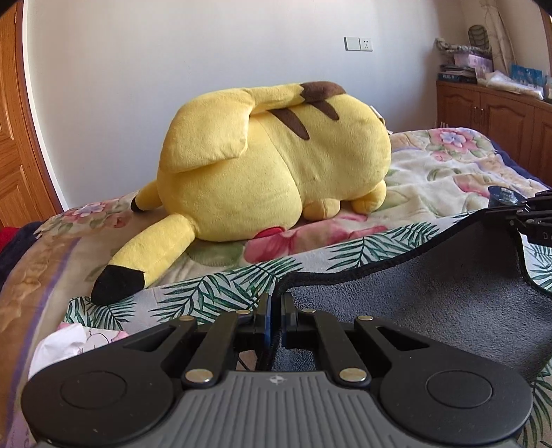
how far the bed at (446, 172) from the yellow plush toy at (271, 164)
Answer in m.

~0.438m

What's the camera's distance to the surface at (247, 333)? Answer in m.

The depth is 0.092m.

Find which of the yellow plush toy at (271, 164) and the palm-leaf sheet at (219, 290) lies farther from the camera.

Probably the yellow plush toy.

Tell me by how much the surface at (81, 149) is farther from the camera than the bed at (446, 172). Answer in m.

Looks like 0.626m.

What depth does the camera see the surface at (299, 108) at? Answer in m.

Roughly 0.372m.

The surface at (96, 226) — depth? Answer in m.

I'd say 0.476m.

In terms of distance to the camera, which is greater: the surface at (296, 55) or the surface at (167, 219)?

The surface at (296, 55).

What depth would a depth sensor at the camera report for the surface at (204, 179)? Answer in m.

0.322m.

